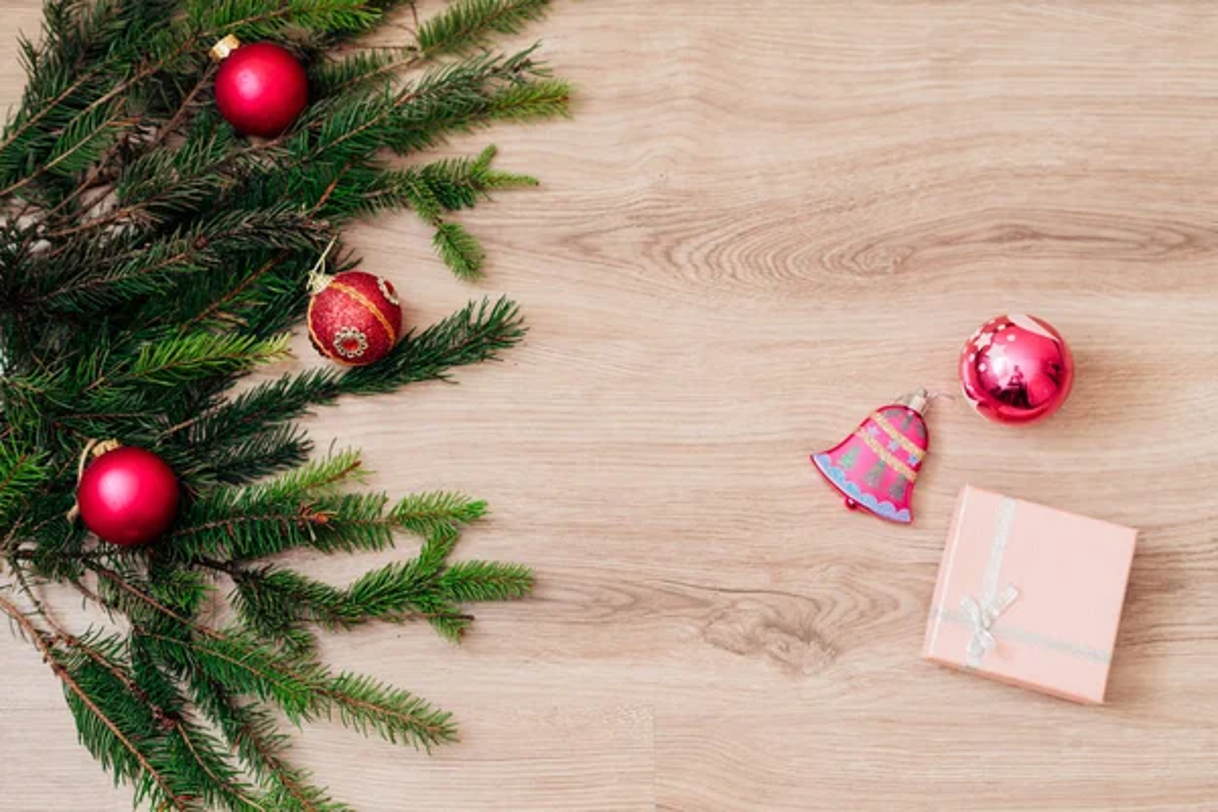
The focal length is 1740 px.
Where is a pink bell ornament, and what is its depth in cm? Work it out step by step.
Position in the image: (882, 459)
Edges: (851, 508), (924, 390)
Size in the image = √((924 − 851)² + (508 − 390)²) = 139 px
Physical size ≈ 7.2 cm
Distance from the camera = focal length × physical size / size in the image = 1740 × 7.2 / 139 = 90.1 cm
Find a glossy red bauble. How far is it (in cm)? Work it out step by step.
Position in the image: (1016, 370)
Edges: (961, 376), (1072, 362)
Size in the image = √((1072 − 961)² + (376 − 362)²) = 112 px
Physical size ≈ 5.6 cm
Distance from the camera = focal length × physical size / size in the image = 1740 × 5.6 / 112 = 87.0 cm
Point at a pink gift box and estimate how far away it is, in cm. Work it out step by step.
Position in the image: (1030, 595)
Edges: (953, 528), (1109, 664)
Size in the image = √((1109 − 953)² + (664 − 528)²) = 207 px
Physical size ≈ 10.5 cm
Distance from the camera = focal length × physical size / size in the image = 1740 × 10.5 / 207 = 88.3 cm
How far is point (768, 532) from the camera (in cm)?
91.4
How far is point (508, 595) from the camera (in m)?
0.904
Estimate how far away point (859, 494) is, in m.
0.903
